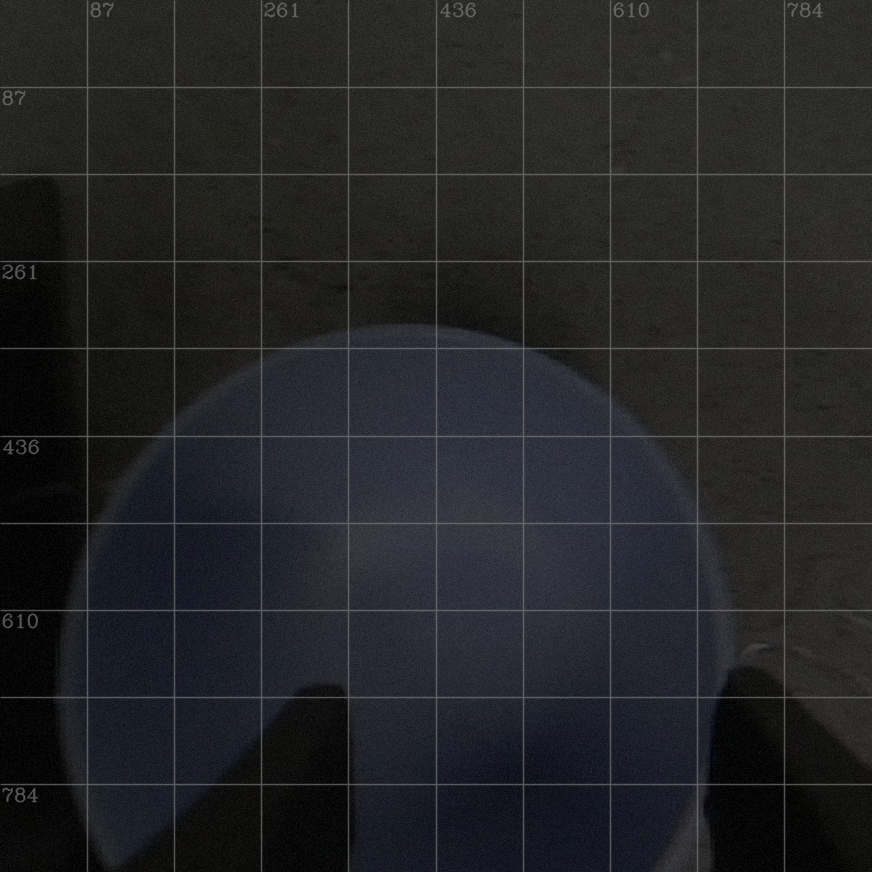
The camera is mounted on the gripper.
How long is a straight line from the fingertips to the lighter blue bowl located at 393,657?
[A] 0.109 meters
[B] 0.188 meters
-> [B] 0.188 meters
